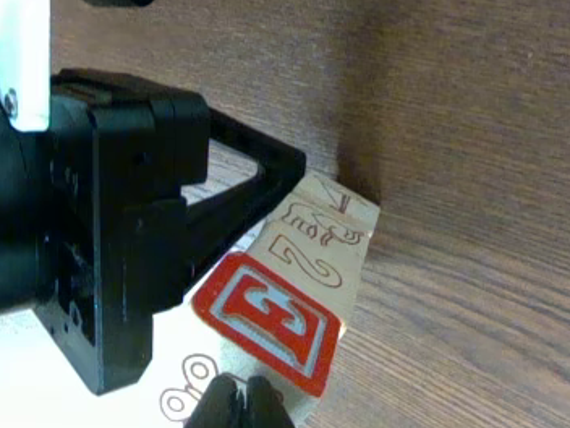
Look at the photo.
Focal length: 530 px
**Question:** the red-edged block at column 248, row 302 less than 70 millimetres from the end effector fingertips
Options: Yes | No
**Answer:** Yes

